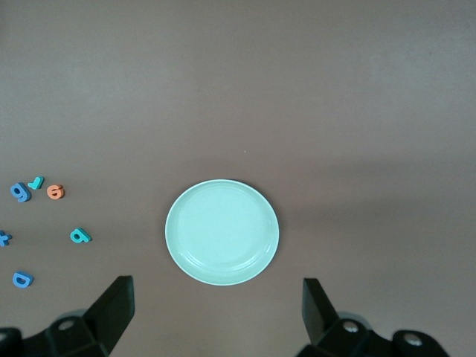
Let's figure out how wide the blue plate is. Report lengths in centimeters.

Roughly 19.8 cm.

